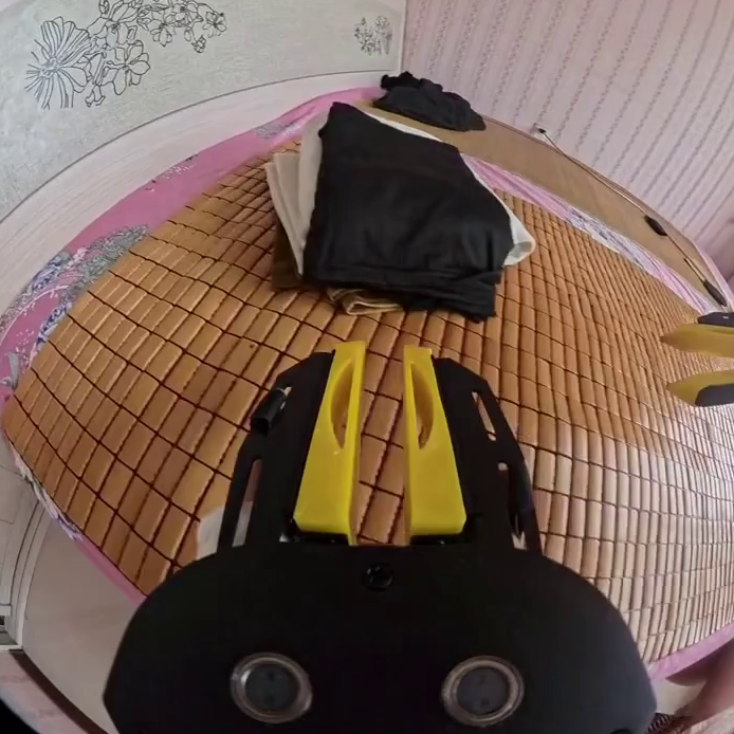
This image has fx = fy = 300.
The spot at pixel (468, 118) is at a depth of 87 cm.
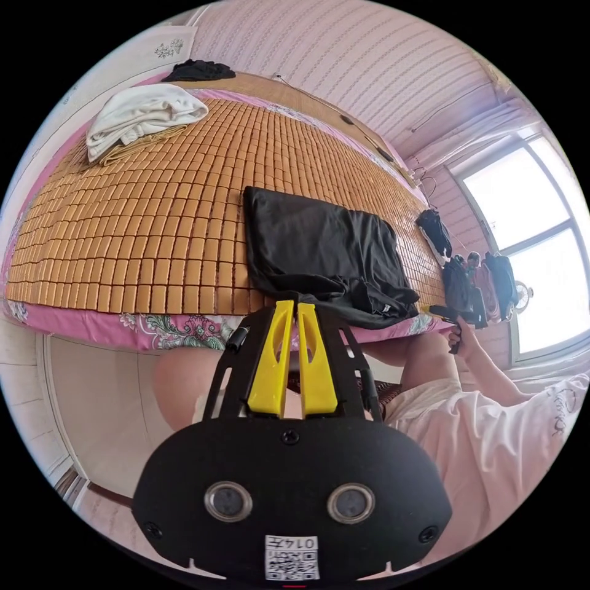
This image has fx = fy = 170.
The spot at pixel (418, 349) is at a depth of 57 cm.
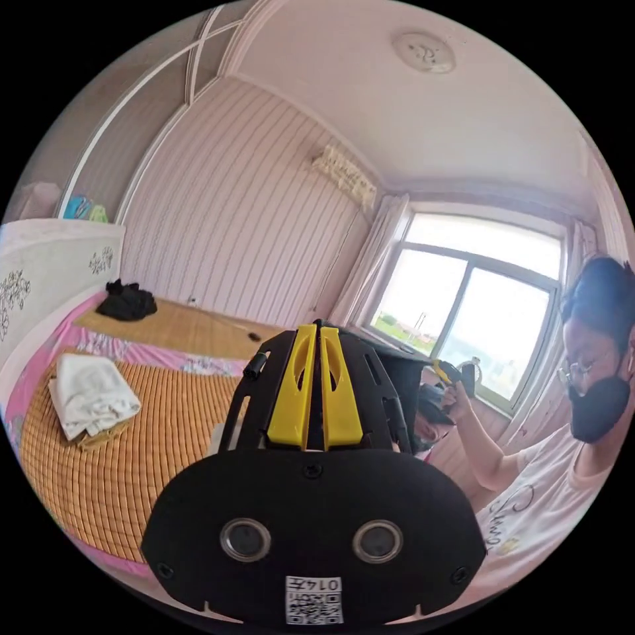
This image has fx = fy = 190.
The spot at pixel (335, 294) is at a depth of 242 cm.
